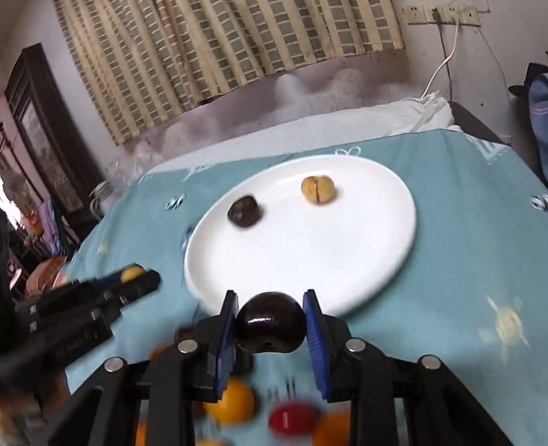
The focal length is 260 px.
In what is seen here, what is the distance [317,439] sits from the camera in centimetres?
11.1

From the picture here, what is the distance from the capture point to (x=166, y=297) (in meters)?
0.284

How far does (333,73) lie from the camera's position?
2.823ft

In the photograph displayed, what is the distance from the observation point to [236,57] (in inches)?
30.70

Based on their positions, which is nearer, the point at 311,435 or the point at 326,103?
the point at 311,435

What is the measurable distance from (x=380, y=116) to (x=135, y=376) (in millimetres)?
528

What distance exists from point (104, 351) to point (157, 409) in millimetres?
301

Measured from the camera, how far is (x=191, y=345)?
2.97 inches

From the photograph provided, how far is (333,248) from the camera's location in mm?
251

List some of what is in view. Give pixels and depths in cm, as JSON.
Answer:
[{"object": "dark purple fruit", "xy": [270, 321], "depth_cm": 10.2}]

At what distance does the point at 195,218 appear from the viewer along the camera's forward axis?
399 millimetres

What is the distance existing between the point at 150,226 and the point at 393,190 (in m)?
0.414

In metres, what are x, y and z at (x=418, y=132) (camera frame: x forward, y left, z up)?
(0.330, -0.224, 0.142)

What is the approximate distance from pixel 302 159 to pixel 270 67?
739 mm

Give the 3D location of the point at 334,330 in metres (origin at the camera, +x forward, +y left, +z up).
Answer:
(0.088, -0.023, -0.040)

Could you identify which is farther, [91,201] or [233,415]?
[91,201]

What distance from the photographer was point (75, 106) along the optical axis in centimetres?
111.9

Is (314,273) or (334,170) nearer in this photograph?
(314,273)
